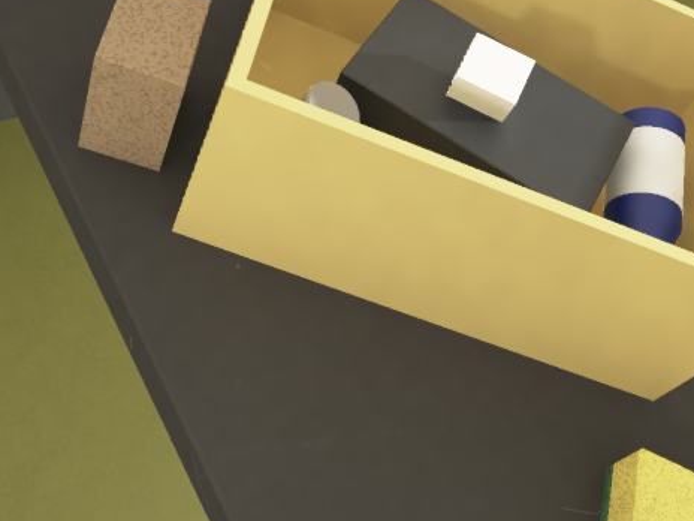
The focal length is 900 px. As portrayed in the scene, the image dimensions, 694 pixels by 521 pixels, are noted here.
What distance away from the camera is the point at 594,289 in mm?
462

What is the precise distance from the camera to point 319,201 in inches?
17.35

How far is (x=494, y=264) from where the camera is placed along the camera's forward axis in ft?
1.50

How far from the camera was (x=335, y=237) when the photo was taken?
0.46 m

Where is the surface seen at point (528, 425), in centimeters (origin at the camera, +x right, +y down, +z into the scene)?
(10.0, 9.1, 50.0)

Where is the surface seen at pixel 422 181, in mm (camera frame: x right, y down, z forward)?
(35, -36, 417)

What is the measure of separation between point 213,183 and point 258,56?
154mm

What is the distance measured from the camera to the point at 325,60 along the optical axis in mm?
586

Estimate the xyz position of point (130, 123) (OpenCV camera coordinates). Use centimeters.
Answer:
(-11.3, -7.2, 46.7)

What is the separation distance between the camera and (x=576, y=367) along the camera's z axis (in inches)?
20.67

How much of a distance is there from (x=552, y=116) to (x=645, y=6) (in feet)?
0.34

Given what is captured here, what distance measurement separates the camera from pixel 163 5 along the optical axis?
462mm

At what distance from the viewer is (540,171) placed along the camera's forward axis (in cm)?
49.0

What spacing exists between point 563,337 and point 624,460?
0.07 meters

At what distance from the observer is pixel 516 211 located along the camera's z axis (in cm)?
42.3
